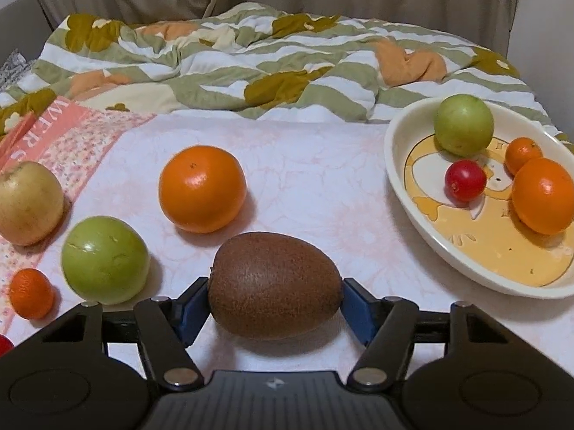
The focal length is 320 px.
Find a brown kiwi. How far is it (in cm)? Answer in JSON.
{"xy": [273, 285], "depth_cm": 11.8}
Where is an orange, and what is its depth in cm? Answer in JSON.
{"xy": [203, 180], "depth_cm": 18.9}
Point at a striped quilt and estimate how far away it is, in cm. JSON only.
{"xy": [253, 61], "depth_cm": 79.7}
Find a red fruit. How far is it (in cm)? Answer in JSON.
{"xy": [464, 178], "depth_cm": 19.4}
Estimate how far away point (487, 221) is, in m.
0.19
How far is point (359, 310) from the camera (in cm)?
10.9
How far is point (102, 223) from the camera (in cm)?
16.6
